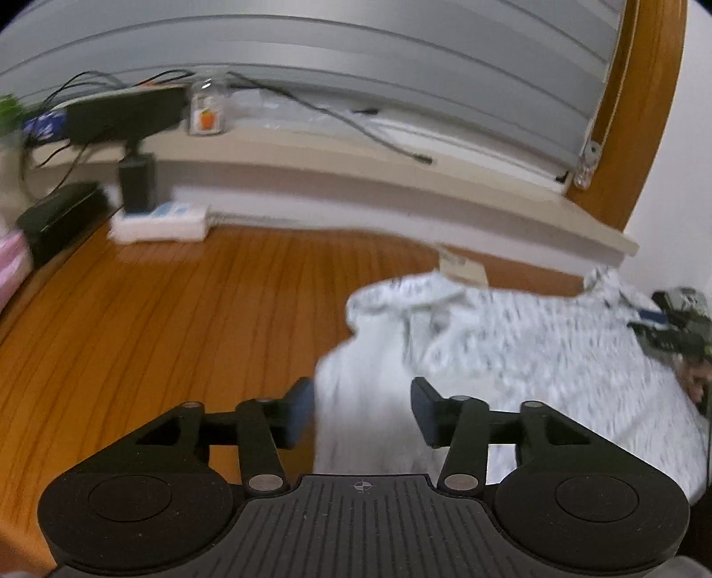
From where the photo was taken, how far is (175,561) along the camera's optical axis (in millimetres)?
35

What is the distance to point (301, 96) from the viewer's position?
387 millimetres

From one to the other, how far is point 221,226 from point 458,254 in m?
0.319

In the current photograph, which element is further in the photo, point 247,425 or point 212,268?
point 212,268

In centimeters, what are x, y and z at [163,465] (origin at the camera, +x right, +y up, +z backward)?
(-4.5, -3.7, -5.9)

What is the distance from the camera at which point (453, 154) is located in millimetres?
476

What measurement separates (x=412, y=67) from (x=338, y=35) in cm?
11.1

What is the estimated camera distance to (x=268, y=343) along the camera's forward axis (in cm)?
25.6

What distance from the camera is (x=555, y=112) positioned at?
41.5 centimetres

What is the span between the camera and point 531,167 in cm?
49.6

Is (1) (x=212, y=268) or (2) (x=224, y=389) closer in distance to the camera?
(2) (x=224, y=389)

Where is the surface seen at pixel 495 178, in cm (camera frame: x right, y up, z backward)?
(18.9, 18.0, -43.2)

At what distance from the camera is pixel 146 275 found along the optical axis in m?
0.283

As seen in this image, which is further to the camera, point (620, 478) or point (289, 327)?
point (289, 327)

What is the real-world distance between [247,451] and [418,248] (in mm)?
397

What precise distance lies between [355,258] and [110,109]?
0.353 metres

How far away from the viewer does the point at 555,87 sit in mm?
387

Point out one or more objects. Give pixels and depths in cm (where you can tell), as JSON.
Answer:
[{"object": "jar", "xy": [207, 109], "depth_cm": 29.6}, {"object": "white power strip", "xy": [160, 222], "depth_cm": 31.8}, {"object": "black box", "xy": [58, 218]}, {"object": "wooden table", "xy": [156, 311], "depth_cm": 25.1}]
